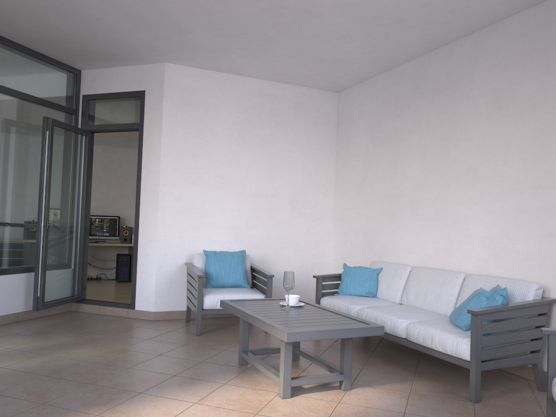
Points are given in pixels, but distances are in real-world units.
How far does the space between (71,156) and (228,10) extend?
103 inches

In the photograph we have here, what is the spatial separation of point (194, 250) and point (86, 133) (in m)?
1.88

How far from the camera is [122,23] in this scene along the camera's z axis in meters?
4.40

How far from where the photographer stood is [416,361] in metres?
4.05

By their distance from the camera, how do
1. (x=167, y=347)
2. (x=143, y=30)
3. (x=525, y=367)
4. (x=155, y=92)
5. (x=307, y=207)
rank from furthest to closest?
(x=307, y=207), (x=155, y=92), (x=143, y=30), (x=167, y=347), (x=525, y=367)

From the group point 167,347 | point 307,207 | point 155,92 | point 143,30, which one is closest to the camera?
point 167,347

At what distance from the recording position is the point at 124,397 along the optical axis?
3.00 meters

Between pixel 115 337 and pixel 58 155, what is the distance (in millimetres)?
2122

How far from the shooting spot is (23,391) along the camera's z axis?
3.03 meters

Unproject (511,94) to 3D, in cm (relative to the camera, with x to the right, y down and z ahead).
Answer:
(191, -94, 394)

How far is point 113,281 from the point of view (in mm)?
9427

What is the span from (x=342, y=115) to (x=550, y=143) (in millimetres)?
3021

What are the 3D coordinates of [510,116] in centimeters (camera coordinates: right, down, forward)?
(190, -75, 394)

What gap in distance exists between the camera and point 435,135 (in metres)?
4.71

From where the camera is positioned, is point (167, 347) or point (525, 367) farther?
point (167, 347)

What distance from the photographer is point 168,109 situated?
545 cm

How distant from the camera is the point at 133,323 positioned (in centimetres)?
517

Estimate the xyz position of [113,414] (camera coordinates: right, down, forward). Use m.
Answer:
(-0.93, 1.17, 2.73)

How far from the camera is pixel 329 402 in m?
3.03

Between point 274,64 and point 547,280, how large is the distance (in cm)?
347

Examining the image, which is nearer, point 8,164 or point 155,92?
point 8,164

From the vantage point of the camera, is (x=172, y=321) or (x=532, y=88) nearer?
(x=532, y=88)

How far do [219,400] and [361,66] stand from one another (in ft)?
12.6
